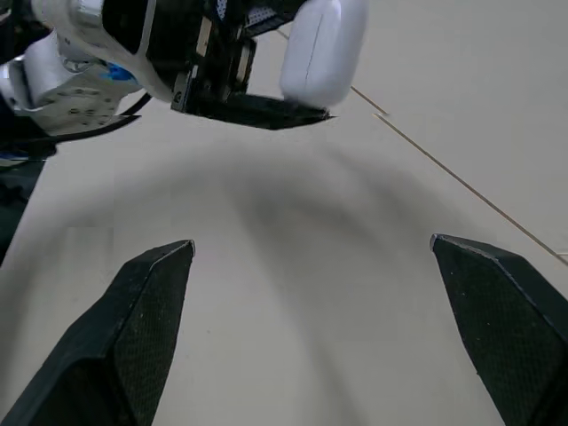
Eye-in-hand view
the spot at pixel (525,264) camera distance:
7.2 cm
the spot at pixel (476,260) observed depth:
8.1 cm
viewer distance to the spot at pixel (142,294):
6.8 cm
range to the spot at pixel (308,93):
13.7 cm
